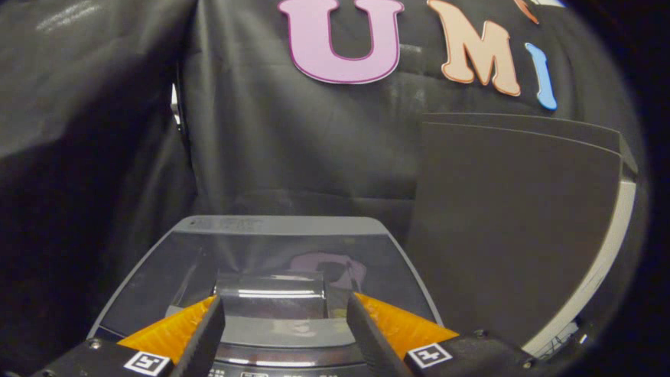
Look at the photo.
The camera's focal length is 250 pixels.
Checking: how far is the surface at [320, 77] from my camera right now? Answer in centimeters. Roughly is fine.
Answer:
The surface at [320, 77] is at a depth of 42cm.
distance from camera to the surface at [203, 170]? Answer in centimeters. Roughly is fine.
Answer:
Looking through the camera, the surface at [203, 170] is about 45cm away.
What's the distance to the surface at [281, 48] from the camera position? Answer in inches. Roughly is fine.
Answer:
The camera sees the surface at [281, 48] at a depth of 16in.
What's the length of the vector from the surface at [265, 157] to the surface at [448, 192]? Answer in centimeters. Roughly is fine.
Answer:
The segment joining the surface at [265, 157] and the surface at [448, 192] has a length of 33cm.
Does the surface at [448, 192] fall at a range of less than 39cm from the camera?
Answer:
Yep.
